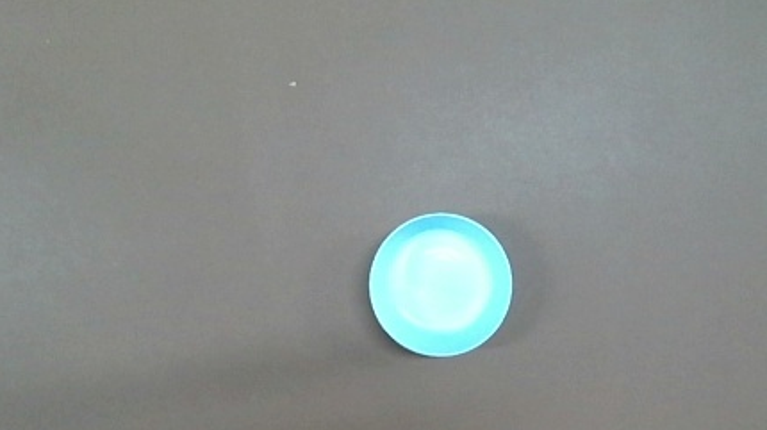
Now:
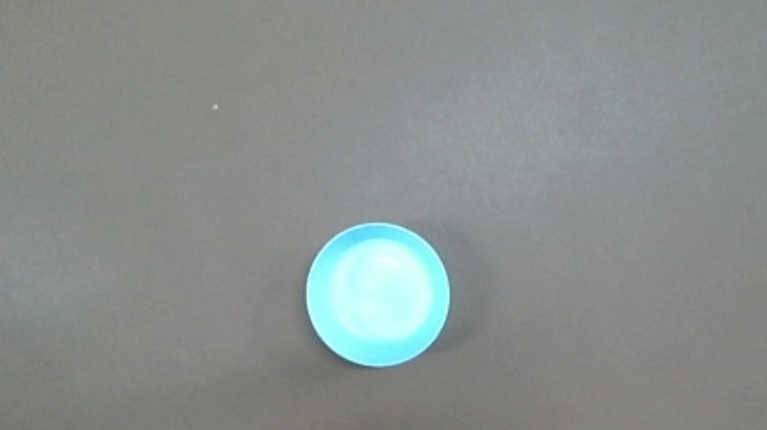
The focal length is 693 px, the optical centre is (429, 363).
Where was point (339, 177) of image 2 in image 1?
[410, 165]
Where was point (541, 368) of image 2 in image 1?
[590, 371]
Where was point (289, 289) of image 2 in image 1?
[351, 273]
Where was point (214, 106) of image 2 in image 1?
[292, 82]
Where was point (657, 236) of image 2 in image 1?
[717, 251]
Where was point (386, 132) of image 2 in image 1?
[460, 124]
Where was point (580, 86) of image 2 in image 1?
[657, 96]
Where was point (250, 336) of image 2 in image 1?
[305, 315]
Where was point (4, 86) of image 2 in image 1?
[82, 44]
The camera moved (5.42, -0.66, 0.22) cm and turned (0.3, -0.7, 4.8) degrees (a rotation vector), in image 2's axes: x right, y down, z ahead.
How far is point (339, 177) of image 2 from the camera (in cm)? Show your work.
Match in image 1: (410, 165)
Lens distortion: small
Corrected for the turn = (410, 165) rotated by (-0.3, 0.7, -4.8) degrees = (402, 171)
Shift in x = 402 - 339 = 63 px
Pixels from centre = 402 - 429 = -27 px
Depth = (focal length * move right - pixels from centre * move ahead) / shift = (693 * 5.42 - (-27) * 0.22) / 63 = (3756.06 - (-5.94)) / 63 = 3762 / 63 = 59.7 cm
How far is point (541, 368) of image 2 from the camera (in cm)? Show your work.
Match in image 1: (590, 371)
Lens distortion: small
Corrected for the turn = (590, 371) rotated by (-0.3, 0.7, -4.8) degrees = (599, 361)
Shift in x = 599 - 541 = 58 px
Pixels from centre = 599 - 429 = 170 px
Depth = (focal length * move right - pixels from centre * move ahead) / shift = (693 * 5.42 - 170 * 0.22) / 58 = (3756.06 - 37.4) / 58 = 3718.66 / 58 = 64.1 cm
